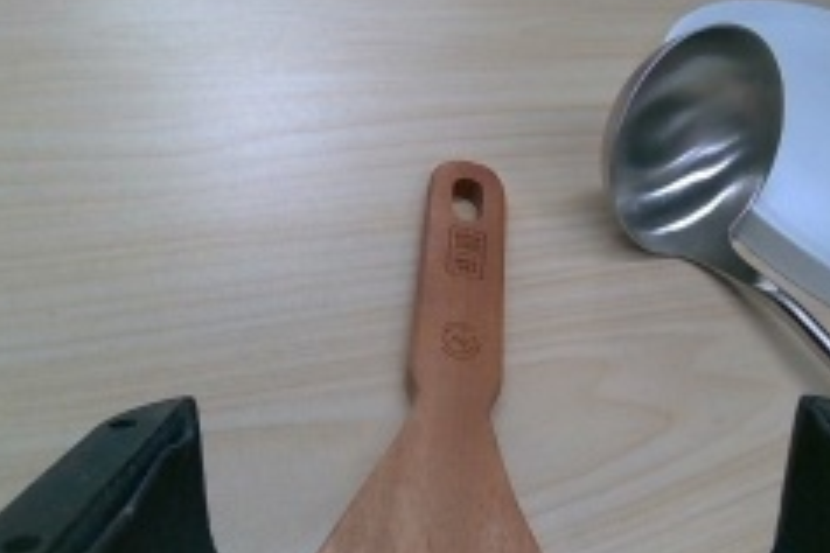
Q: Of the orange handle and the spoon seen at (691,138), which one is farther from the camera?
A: The spoon.
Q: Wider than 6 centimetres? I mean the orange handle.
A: no
